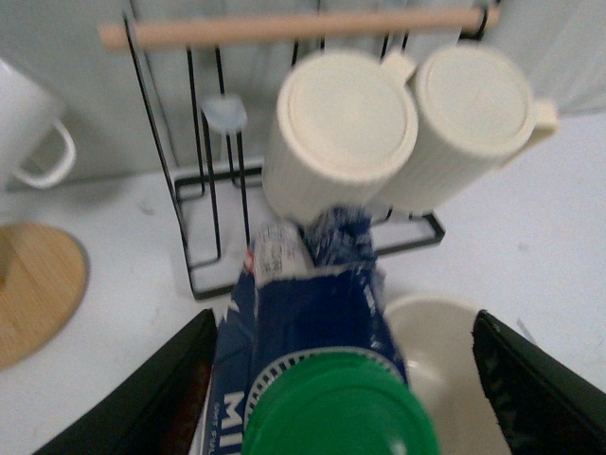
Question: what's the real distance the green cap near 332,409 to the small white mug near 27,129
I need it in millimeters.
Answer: The distance is about 234 millimeters.

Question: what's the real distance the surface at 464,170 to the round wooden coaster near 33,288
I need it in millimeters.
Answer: The distance is about 305 millimeters.

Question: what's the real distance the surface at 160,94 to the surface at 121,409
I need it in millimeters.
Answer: The distance is about 279 millimeters.

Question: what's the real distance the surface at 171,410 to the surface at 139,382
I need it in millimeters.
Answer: The distance is about 9 millimeters.

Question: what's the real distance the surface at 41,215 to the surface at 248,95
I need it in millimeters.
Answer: The distance is about 211 millimeters.

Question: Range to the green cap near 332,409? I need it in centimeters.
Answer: About 5.5 centimeters from the camera.

